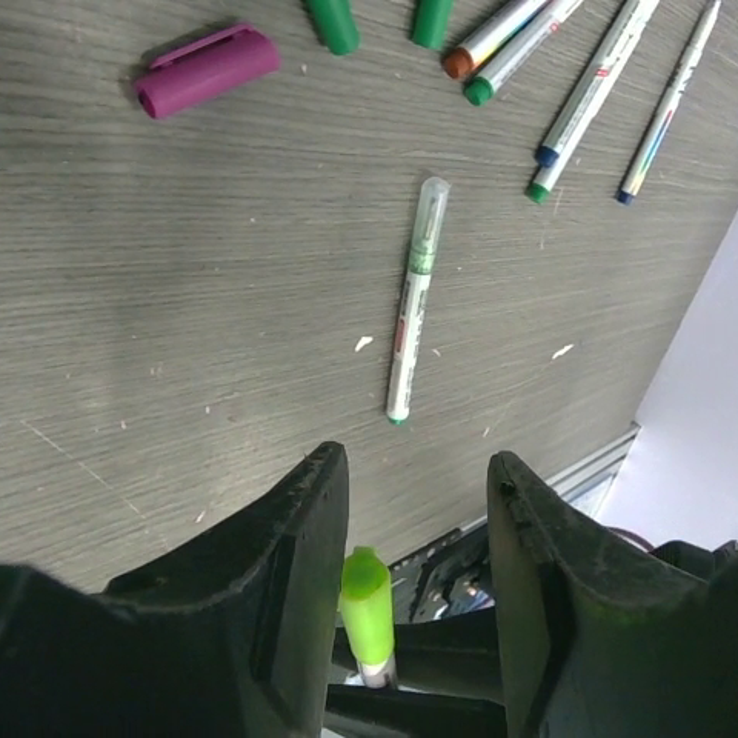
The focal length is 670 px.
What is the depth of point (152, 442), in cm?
24.9
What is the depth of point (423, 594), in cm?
52.0
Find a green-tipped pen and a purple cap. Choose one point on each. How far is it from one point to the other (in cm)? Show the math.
Green-tipped pen: pixel (414, 292), depth ≈ 31.0 cm
Purple cap: pixel (208, 69), depth ≈ 18.2 cm
Offset in the image plane ≈ 7.2 cm
Depth offset = 31.0 - 18.2 = 12.8 cm
Straight-line distance = √(offset in the image plane² + depth offset²) = √(7.2² + 12.8²) = 14.7 cm
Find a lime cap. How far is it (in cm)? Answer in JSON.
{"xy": [365, 592], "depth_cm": 14.1}
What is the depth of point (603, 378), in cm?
61.7
